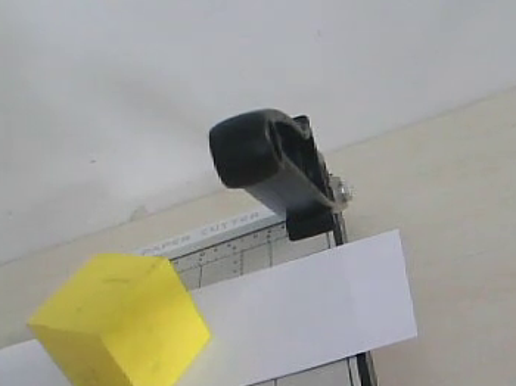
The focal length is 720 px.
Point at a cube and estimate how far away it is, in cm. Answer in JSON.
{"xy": [126, 326], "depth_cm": 36.4}
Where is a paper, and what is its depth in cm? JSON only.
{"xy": [301, 314], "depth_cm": 40.7}
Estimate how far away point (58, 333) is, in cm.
37.4
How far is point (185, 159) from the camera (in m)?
0.632
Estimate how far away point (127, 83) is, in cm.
58.5
